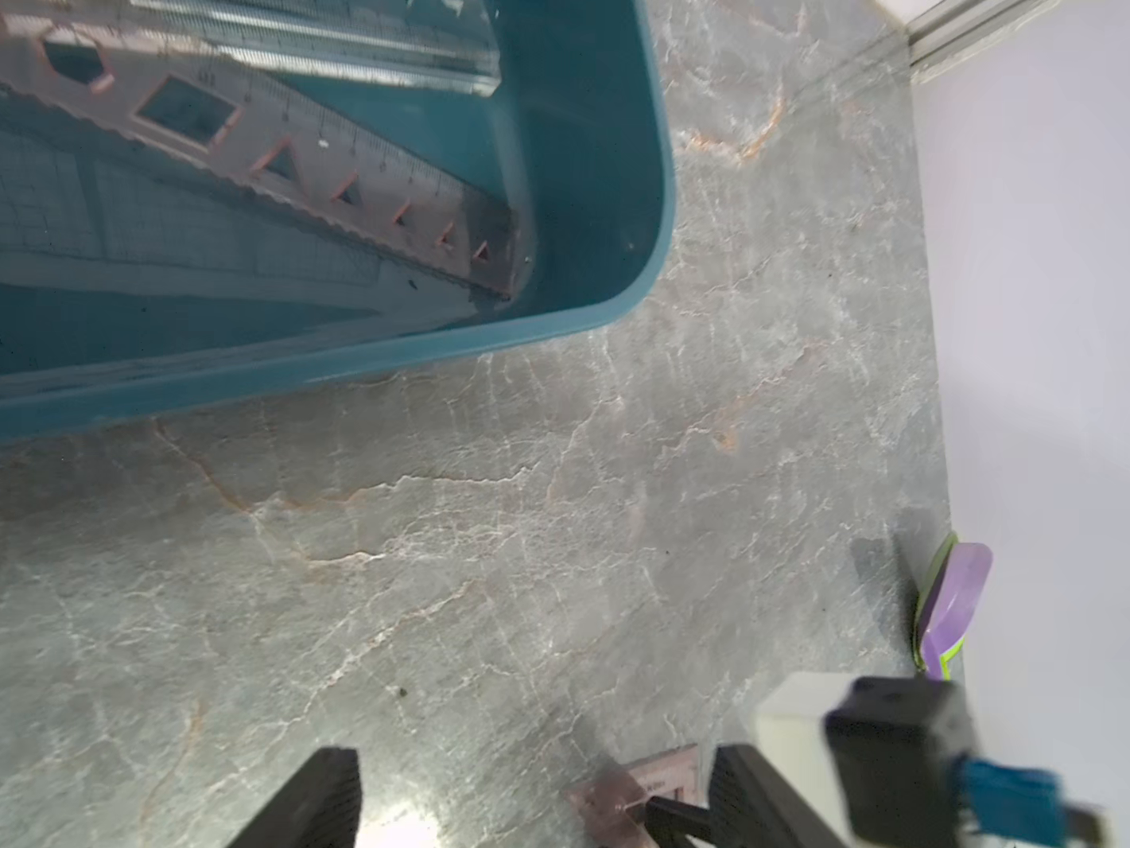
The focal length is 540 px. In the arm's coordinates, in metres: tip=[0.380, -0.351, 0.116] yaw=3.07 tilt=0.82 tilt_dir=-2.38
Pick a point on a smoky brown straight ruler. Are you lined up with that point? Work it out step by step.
Smoky brown straight ruler: at (98, 57)
Spot straight below the gripper: (354, 667)
Offset right in the image ≈ -0.073 m
Offset up in the image ≈ 0.155 m
Image right, in the arm's axes = (cos(yaw), sin(yaw)) = (cos(3.07), sin(3.07)) = (-0.997, 0.072)
Image up, in the arm's axes = (-sin(yaw), cos(yaw)) = (-0.072, -0.997)
Move = offset right * image right + offset up * image up = -0.073 * (-0.997, 0.072) + 0.155 * (-0.072, -0.997) = (0.062, -0.160) m
New position = tip + move = (0.380, -0.351) + (0.062, -0.160) = (0.442, -0.511) m
Length of the move = sqrt(0.062^2 + (-0.160)^2) = 0.172 m
Lined up (within 0.02 m)? 0.172 >= 0.02, so no
